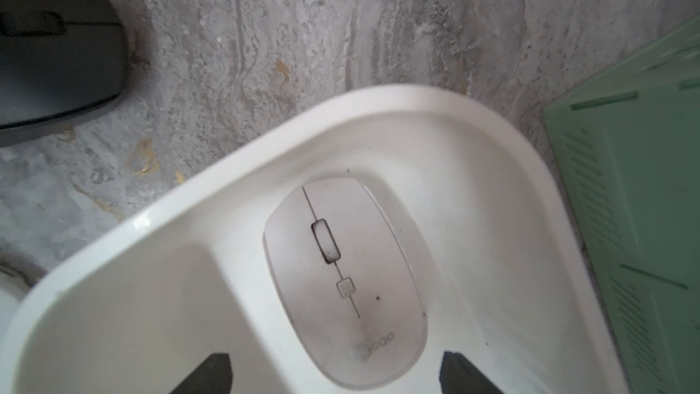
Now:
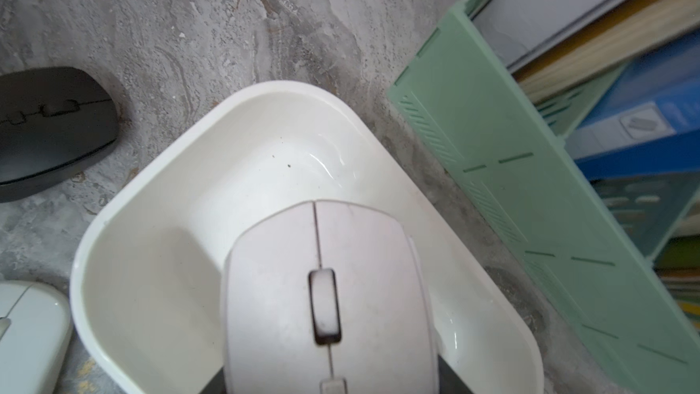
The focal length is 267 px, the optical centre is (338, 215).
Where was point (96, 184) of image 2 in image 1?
[89, 151]
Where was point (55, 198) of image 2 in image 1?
[31, 157]
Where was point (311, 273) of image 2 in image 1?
moved
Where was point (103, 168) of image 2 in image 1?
[102, 129]
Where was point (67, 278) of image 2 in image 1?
[41, 269]
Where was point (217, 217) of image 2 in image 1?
[251, 238]
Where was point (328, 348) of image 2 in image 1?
moved
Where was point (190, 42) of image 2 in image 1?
out of view
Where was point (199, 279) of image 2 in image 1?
[212, 313]
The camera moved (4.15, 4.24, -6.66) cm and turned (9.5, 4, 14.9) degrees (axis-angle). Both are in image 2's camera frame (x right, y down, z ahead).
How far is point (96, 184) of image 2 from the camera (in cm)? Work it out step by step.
Match in image 1: (89, 151)
Lens distortion: small
Without the rotation = (89, 151) rotated by (-9.5, -4, -14.9) degrees = (50, 265)
Shift in y = 265 - 184 = 81 px
Pixels from centre = 265 - 215 = 50 px
Depth = (focal length * move down - pixels from centre * move ahead) / shift = (267 * 4.24 - 50 * (-6.66)) / 81 = (1132.08 - (-333)) / 81 = 1465.08 / 81 = 18.1 cm
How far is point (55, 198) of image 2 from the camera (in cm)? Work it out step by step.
Match in image 1: (31, 157)
Lens distortion: small
Without the rotation = (31, 157) rotated by (-9.5, -4, -14.9) degrees = (-16, 289)
Shift in y = 289 - 198 = 91 px
Pixels from centre = 289 - 215 = 74 px
Depth = (focal length * move down - pixels from centre * move ahead) / shift = (267 * 4.24 - 74 * (-6.66)) / 91 = (1132.08 - (-492.84)) / 91 = 1624.92 / 91 = 17.9 cm
